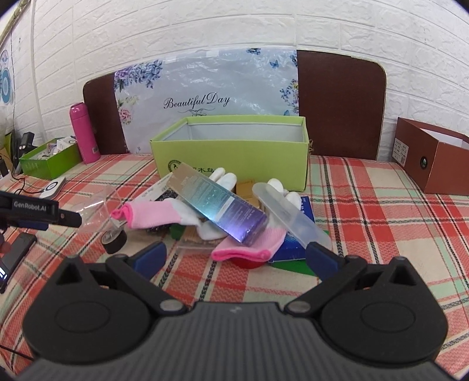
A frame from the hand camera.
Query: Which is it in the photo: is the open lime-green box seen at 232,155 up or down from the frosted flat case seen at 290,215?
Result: up
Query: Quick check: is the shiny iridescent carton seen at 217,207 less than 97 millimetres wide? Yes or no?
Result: yes
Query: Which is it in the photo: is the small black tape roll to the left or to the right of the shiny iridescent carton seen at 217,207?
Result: left
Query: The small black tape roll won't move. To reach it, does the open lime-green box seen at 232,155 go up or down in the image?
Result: down
